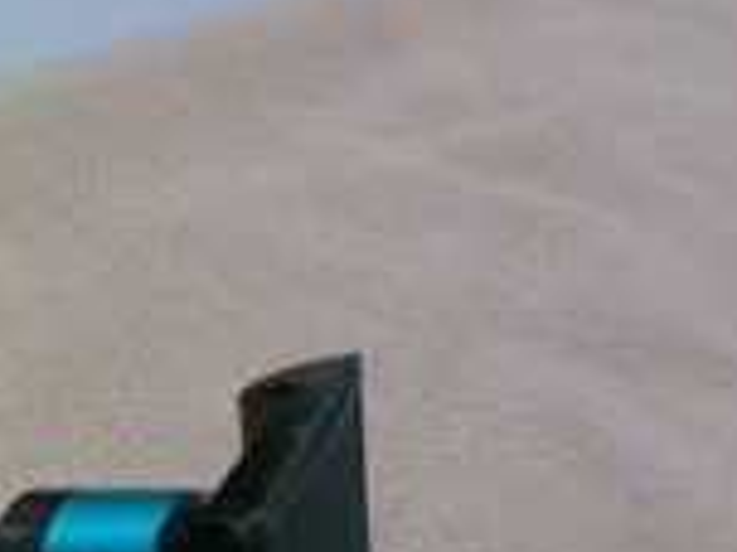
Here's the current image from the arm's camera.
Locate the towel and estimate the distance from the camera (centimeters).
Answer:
(652, 268), 23 cm
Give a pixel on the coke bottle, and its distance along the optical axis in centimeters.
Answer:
I don't see the coke bottle anywhere in the frame.
